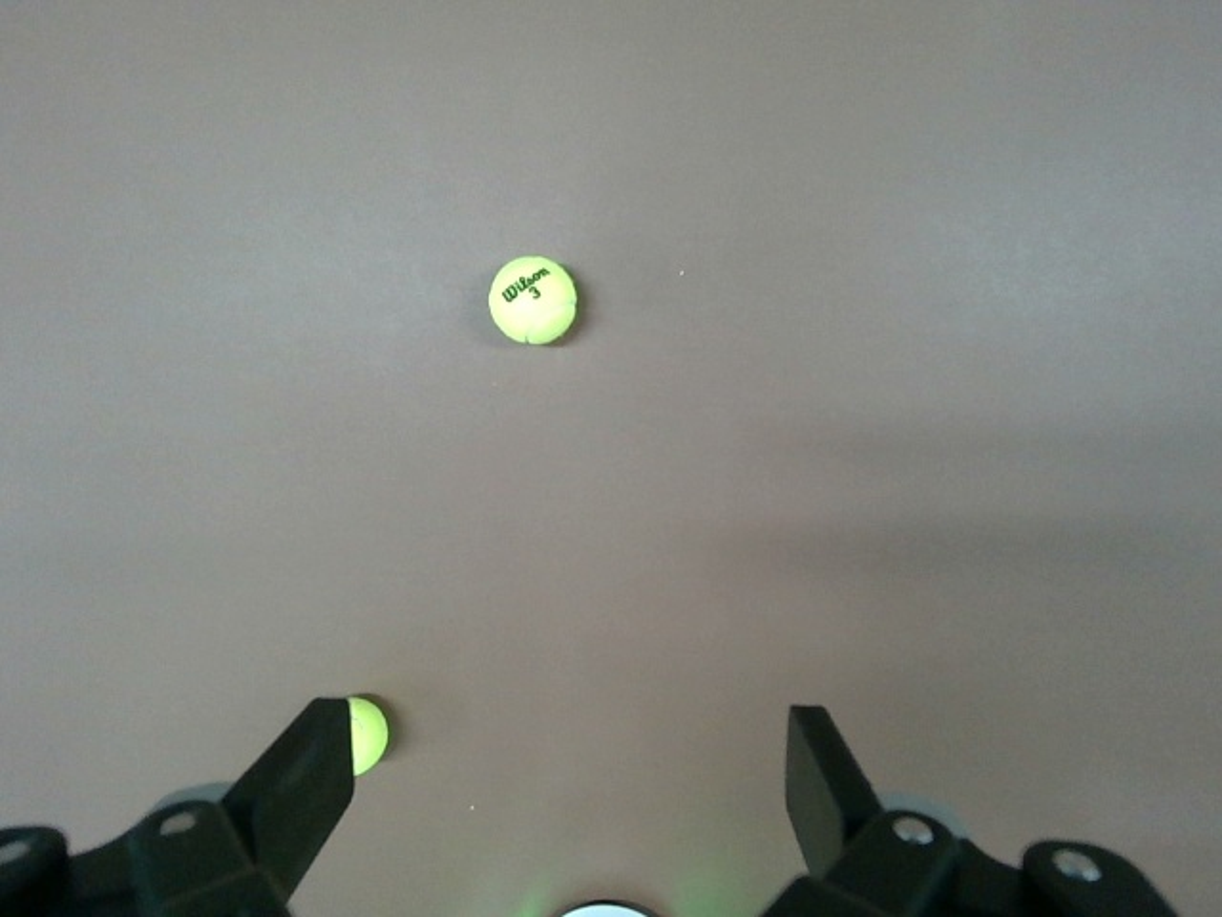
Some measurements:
From the image, the width of the printed tennis ball @ (531, 297) is estimated at 0.067 m.
